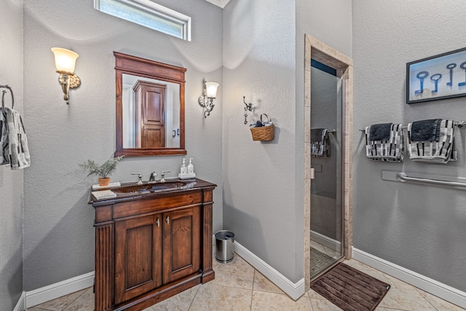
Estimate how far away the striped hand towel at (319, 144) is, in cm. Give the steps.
Edge pixels: (320, 128), (320, 157)
True size: about 34.1 cm
Apparent size = 157 - 128 = 29 px
Focal length: about 200 px
Distance from the camera = focal length * true size / apparent size = 200 * 34.1 / 29 = 235.2 cm
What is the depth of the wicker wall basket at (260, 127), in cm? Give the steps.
Edge pixels: (262, 113), (262, 141)
True size: about 26.6 cm
Apparent size = 141 - 113 = 28 px
Distance from the camera = focal length * true size / apparent size = 200 * 26.6 / 28 = 190.0 cm
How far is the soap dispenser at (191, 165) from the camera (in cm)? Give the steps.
Edge pixels: (190, 158), (191, 173)
True size: about 18.0 cm
Apparent size = sqrt((191 - 190)^2 + (173 - 158)^2) = 15 px
Distance from the camera = focal length * true size / apparent size = 200 * 18.0 / 15 = 240.0 cm
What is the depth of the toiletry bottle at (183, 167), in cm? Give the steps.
Edge pixels: (182, 158), (183, 174)
True size: about 18.5 cm
Apparent size = sqrt((183 - 182)^2 + (174 - 158)^2) = 16 px
Distance from the camera = focal length * true size / apparent size = 200 * 18.5 / 16 = 231.2 cm
